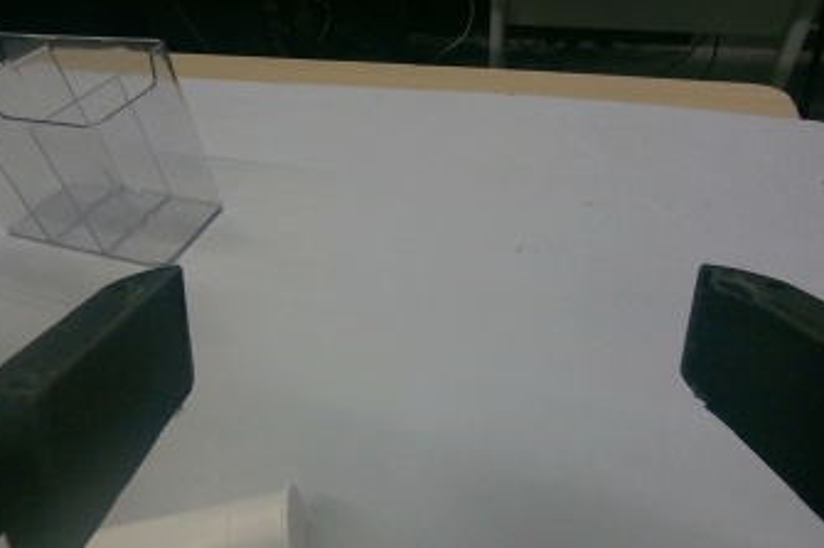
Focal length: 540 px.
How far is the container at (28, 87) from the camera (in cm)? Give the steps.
Real span ~ 12.9 cm
Edge pixels: (18, 35), (99, 254)
Span in pixels = sqrt((99 - 18)**2 + (254 - 35)**2) = 233 px
Distance from the camera = focal length * real span / span in pixels = 540 * 12.9 / 233 = 29.9 cm
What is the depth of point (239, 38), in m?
1.568
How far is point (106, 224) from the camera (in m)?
0.275
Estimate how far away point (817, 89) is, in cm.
155.9
